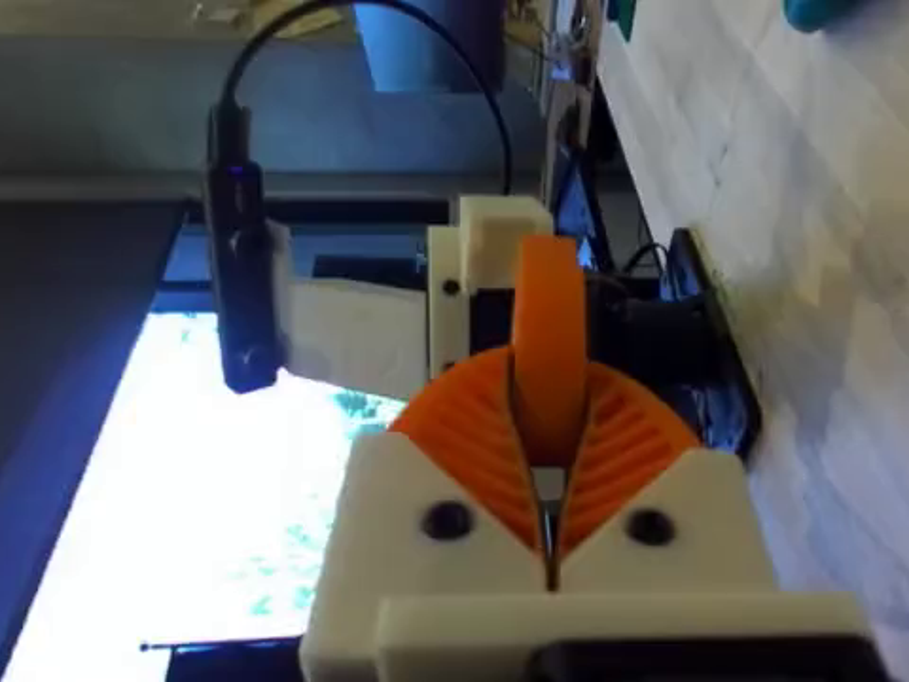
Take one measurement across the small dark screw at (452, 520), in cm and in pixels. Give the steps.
Real span ≈ 1.0 cm
Opposite edges: (423, 520), (472, 520)
Span in pixels = 472 - 423 = 49 px
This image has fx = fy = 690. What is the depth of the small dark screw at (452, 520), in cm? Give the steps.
Depth = focal length · real span / span in pixels = 690 · 1.0 / 49 = 14.1 cm
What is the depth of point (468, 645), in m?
0.104
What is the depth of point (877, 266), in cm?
30.9
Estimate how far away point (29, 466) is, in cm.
250.7
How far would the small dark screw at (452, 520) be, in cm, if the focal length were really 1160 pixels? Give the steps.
Depth = focal length · real span / span in pixels = 1160 · 1.0 / 49 = 23.7 cm
